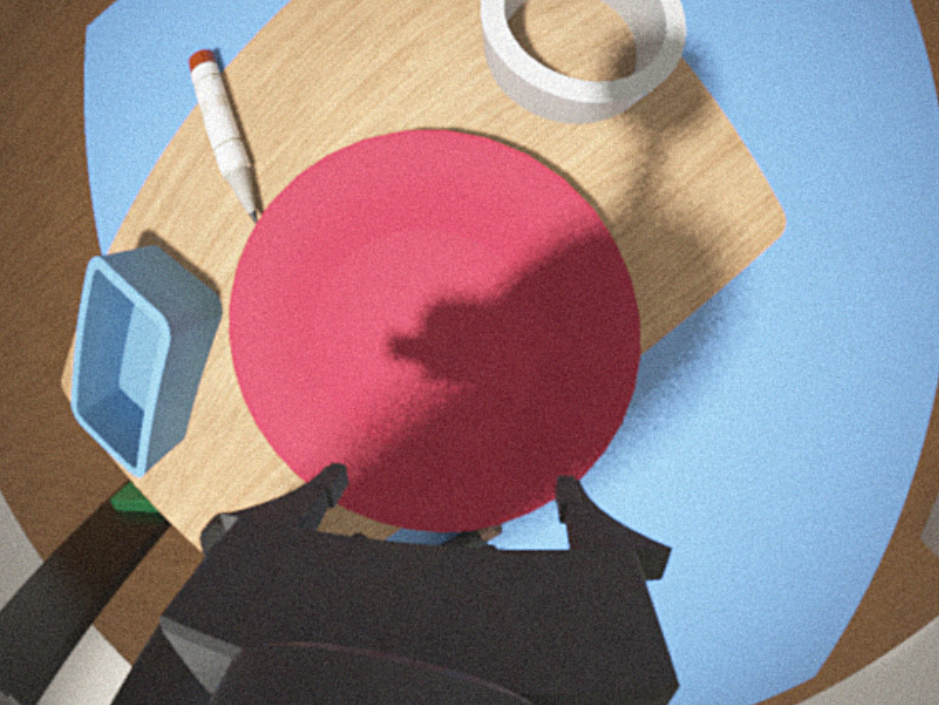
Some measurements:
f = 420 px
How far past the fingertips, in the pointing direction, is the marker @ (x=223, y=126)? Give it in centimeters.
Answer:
8.0cm.
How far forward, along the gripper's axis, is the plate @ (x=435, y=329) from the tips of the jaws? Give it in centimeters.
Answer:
10.0cm.
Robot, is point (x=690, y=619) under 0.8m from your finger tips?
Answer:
Yes.
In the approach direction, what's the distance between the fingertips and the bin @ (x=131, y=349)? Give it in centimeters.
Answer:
9.5cm.
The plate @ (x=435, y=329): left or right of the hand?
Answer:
Left.
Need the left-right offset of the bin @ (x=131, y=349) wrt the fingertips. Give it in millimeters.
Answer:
Left 269mm.
